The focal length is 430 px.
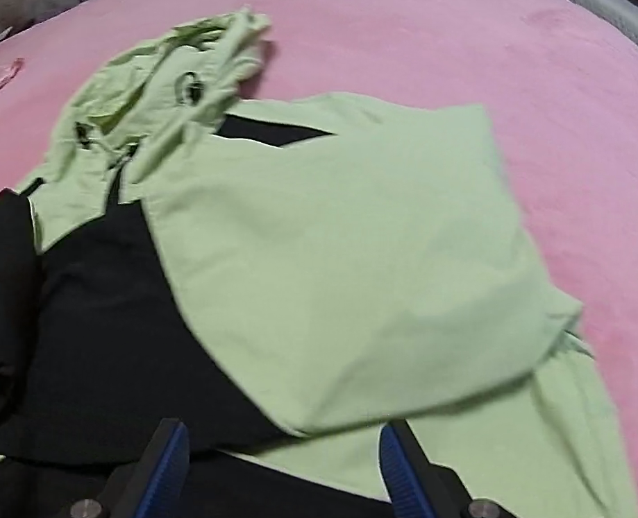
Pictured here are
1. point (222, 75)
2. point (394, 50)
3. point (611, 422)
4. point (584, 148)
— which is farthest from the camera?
point (394, 50)

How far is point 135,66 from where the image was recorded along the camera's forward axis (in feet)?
1.45

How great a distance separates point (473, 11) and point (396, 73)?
254mm

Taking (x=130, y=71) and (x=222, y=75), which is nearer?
(x=222, y=75)

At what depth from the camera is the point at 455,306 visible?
190 millimetres

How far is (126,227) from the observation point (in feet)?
0.90

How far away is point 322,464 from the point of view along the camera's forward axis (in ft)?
0.58

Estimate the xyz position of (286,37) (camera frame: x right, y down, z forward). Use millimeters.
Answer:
(-36, -289, 497)

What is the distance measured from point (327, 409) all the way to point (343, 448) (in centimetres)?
2.1

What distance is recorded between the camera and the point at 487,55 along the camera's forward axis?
412 millimetres

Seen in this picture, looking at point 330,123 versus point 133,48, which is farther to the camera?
point 133,48

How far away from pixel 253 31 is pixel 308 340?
0.34 metres

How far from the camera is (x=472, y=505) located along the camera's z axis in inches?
2.86

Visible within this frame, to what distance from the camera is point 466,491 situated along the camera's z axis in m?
0.08

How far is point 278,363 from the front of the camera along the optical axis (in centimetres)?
21.0

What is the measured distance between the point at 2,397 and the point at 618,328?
1.229ft

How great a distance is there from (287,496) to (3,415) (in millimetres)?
183

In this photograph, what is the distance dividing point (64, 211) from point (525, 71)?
1.529 ft

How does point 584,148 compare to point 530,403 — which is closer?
point 530,403

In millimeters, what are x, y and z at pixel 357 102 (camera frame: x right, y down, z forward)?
(34, -134, 344)

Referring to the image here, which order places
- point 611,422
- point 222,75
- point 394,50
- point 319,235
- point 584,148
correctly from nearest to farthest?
point 611,422, point 319,235, point 584,148, point 222,75, point 394,50

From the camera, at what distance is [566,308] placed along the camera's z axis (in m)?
0.19

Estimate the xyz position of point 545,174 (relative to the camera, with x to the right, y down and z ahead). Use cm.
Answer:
(17.1, -6.8, 28.6)
